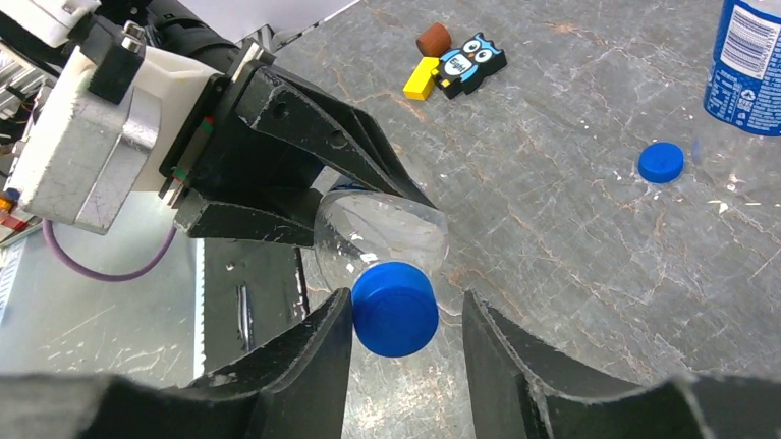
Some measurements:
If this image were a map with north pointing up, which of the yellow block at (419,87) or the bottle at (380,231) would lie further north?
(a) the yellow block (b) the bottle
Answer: a
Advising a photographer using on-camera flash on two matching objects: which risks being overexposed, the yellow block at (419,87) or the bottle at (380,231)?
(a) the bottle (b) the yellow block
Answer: a
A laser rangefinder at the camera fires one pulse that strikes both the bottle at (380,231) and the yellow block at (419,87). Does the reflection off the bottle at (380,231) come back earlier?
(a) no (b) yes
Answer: b
